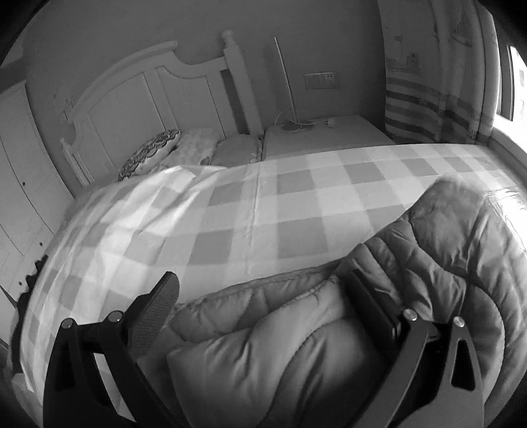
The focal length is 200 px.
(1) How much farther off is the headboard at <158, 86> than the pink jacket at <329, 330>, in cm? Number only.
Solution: 76.5
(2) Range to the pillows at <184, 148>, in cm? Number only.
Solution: 86.3
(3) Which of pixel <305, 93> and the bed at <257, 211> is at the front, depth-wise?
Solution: bed at <257, 211>
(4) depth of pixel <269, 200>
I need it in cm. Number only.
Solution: 30.1
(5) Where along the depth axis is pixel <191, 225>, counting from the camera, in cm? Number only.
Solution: 30.5
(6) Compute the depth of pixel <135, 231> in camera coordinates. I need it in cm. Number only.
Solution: 28.7
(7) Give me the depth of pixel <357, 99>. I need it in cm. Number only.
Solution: 87.8
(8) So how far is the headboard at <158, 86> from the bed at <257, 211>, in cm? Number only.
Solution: 108.0
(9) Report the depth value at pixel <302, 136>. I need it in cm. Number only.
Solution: 85.2
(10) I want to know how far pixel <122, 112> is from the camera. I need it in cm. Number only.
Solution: 93.0
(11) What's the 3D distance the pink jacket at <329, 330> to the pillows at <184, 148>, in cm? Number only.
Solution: 95.2
